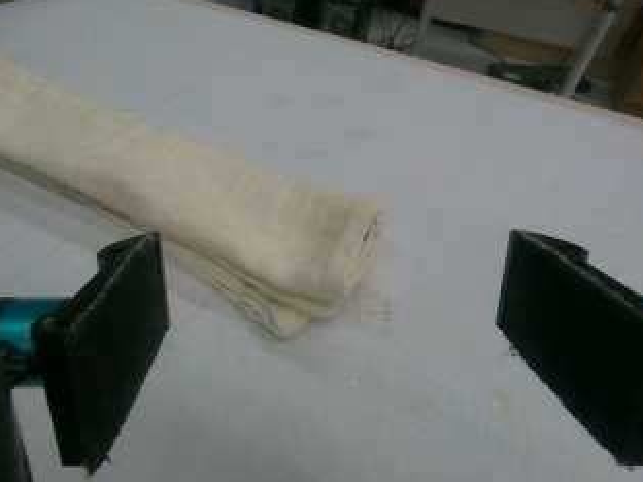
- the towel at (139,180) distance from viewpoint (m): 0.20
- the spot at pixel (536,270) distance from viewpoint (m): 0.09
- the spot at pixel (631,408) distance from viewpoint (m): 0.07
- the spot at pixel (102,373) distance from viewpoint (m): 0.07
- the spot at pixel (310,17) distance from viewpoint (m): 1.71
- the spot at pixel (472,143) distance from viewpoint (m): 0.33
